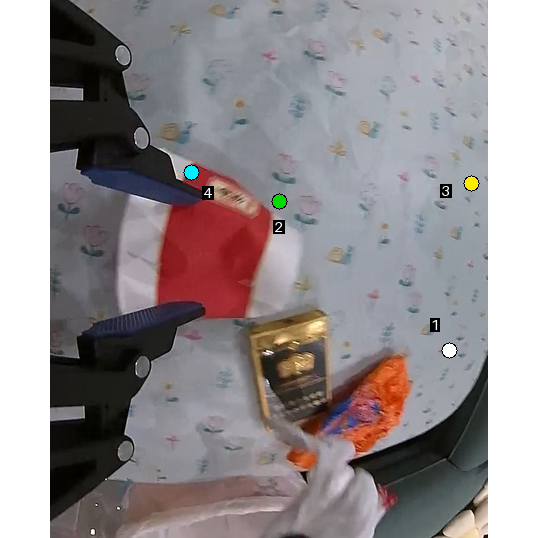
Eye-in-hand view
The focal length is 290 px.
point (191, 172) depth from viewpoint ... 14.1 cm.
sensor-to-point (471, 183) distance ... 23.5 cm.
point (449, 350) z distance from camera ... 27.5 cm.
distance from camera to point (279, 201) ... 18.2 cm.
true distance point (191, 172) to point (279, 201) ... 6.2 cm.
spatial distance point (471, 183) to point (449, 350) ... 18.4 cm.
